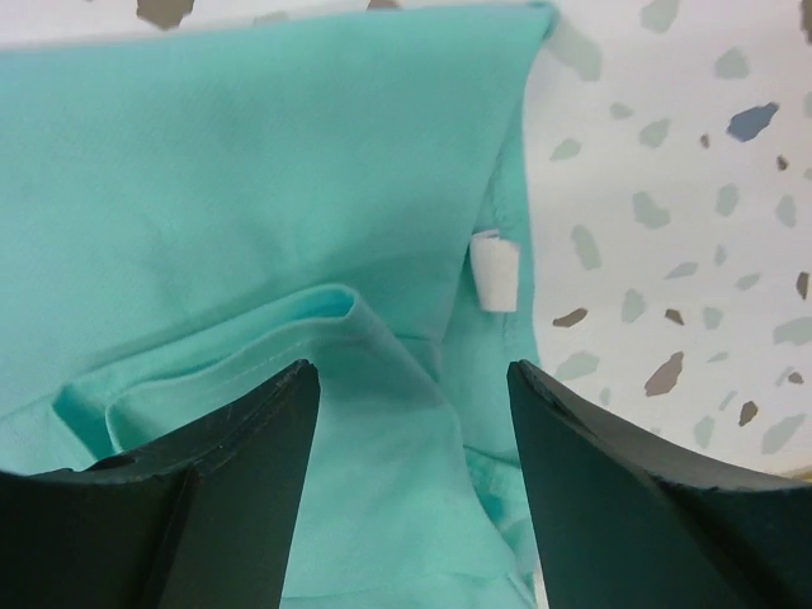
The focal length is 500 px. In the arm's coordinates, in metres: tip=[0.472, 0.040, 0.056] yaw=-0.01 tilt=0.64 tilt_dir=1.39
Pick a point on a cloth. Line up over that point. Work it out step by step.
Cloth: pixel (232, 203)
Where the gripper would land: (403, 349)
Offset right in the image ≈ -0.056 m
Offset up in the image ≈ 0.048 m
Image right, in the arm's axes = (cos(yaw), sin(yaw)) = (cos(-0.01), sin(-0.01)) = (1.000, -0.010)
Image up, in the arm's axes = (-sin(yaw), cos(yaw)) = (0.010, 1.000)
Move = offset right × image right + offset up × image up = -0.056 × (1.000, -0.010) + 0.048 × (0.010, 1.000) = (-0.056, 0.049) m
Target = tip + move = (0.472, 0.040) + (-0.056, 0.049) = (0.416, 0.089) m
Length of the move = √((-0.056)² + 0.049²) = 0.074 m
Lined up before moving (within 0.02 m)? 0.074 ≥ 0.02, so no
